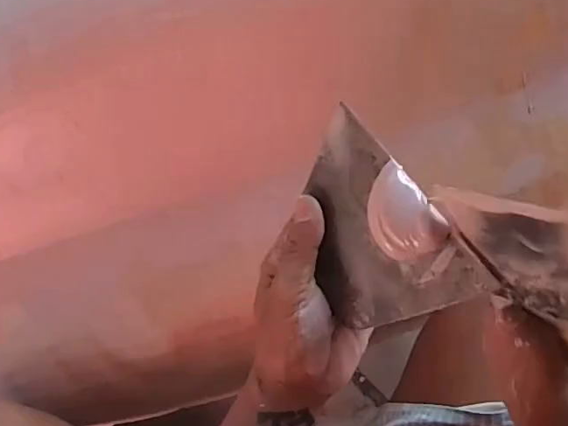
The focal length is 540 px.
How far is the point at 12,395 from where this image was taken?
51.6cm

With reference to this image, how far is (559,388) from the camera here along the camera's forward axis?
0.26 m

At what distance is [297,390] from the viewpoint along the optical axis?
0.33m

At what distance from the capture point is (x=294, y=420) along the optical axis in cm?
34.1

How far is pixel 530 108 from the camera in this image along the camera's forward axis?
486 mm

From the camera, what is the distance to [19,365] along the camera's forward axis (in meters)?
0.51

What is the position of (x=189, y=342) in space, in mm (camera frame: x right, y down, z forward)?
(-93, 128, 512)

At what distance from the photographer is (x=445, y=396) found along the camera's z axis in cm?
45.9

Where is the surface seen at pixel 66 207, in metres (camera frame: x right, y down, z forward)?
(-0.207, 0.000, 0.482)

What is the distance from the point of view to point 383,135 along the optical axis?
0.48 metres

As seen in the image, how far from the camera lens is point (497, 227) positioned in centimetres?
25.7

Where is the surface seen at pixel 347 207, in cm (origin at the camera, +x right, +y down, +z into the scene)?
(3.9, -0.3, 33.0)
